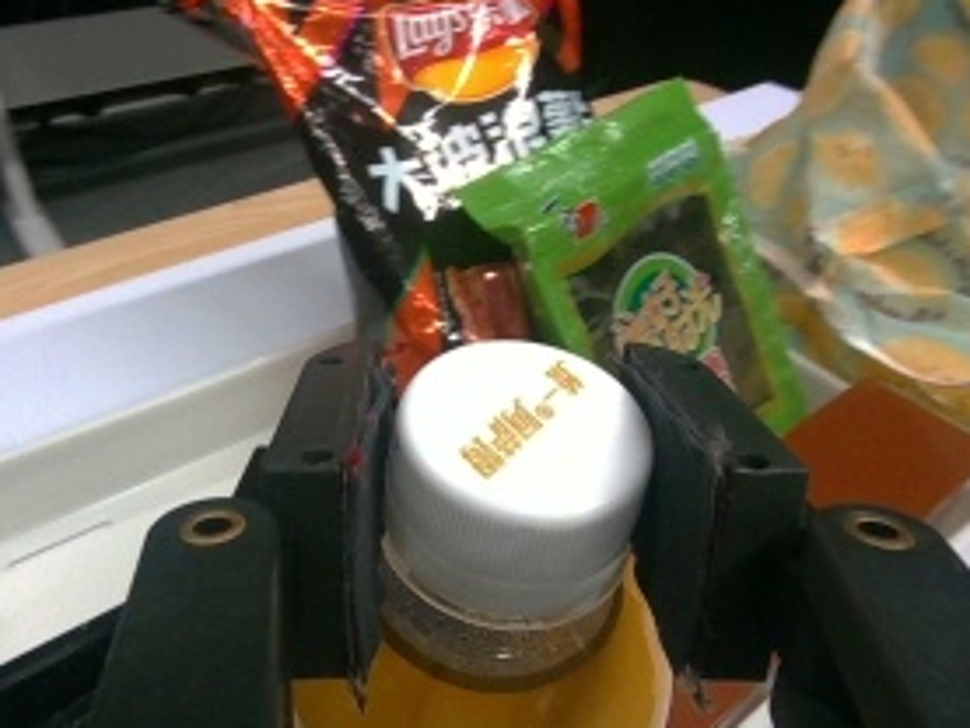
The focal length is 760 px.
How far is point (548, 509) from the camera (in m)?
0.08
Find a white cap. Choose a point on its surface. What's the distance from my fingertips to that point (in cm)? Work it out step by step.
Where the fingertips would meet: pixel (498, 396), depth ≈ 11.2 cm
White cap: pixel (520, 453), depth ≈ 8.6 cm
Forward = object depth - fingertip depth = 8.6 - 11.2 = -2.6 cm
Right of the fingertips ≈ 0.0 cm
Down from the fingertips ≈ 0.6 cm
Total distance = √(forward² + right² + down²) = √((-2.6)² + 0.0² + 0.6²) = 2.7 cm
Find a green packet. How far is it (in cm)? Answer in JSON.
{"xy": [614, 215], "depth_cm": 25.7}
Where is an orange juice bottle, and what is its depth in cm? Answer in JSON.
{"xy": [520, 680], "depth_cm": 9.2}
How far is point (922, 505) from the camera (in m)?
0.23
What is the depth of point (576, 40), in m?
0.31
